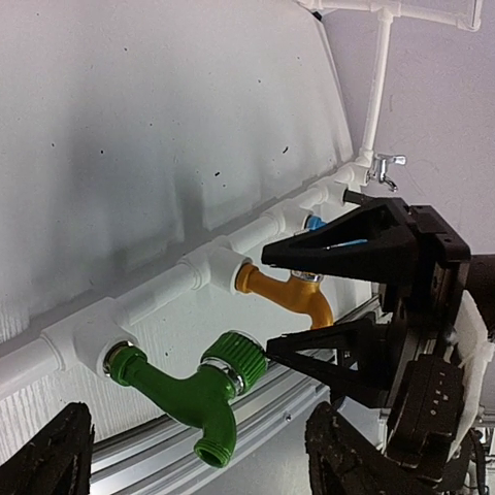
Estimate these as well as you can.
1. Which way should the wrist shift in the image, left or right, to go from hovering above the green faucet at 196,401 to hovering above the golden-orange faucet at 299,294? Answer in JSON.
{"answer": "right"}
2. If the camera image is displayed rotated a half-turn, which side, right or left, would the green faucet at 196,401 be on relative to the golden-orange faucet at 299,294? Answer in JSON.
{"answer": "right"}
